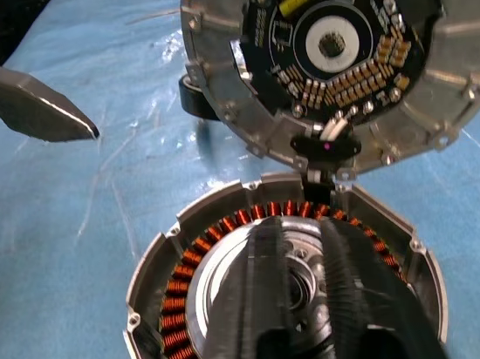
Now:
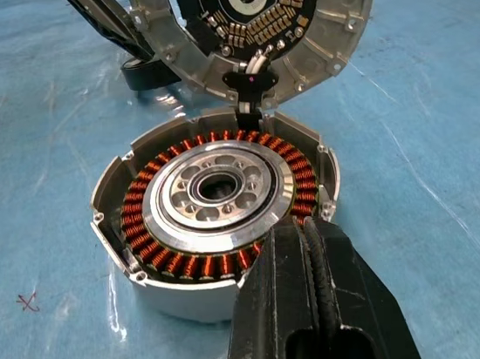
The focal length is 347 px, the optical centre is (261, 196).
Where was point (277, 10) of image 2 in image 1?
[369, 67]
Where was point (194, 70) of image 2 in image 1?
[256, 130]
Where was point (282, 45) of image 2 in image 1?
[370, 109]
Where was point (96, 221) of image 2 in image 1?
[130, 326]
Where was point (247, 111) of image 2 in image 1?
[317, 181]
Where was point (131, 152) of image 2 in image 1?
[177, 226]
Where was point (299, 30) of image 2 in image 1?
[396, 92]
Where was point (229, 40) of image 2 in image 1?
[302, 99]
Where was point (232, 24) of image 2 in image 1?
[308, 82]
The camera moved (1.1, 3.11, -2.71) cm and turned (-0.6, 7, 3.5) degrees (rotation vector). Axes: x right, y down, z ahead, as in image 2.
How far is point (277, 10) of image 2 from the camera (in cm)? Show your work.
In image 1: (369, 67)
Lens distortion: small
Without the rotation = (369, 67) rotated by (0.6, -7, -3.5) degrees = (316, 62)
Parallax in y = 62 - 10 = 52 px
Pixels from centre = 62 - 196 = -134 px
Depth = (focal length * move down - pixels from centre * move ahead) / parallax = (347 * 3.11 - (-134) * (-2.71)) / 52 = (1079.17 - 363.14) / 52 = 716.03 / 52 = 13.8 cm
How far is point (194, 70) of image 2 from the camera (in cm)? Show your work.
In image 1: (256, 130)
Lens distortion: small
Without the rotation = (256, 130) rotated by (0.6, -7, -3.5) degrees = (209, 127)
Parallax in y = 127 - 70 = 57 px
Pixels from centre = 127 - 196 = -69 px
Depth = (focal length * move down - pixels from centre * move ahead) / parallax = (347 * 3.11 - (-69) * (-2.71)) / 57 = (1079.17 - 186.99) / 57 = 892.18 / 57 = 15.7 cm
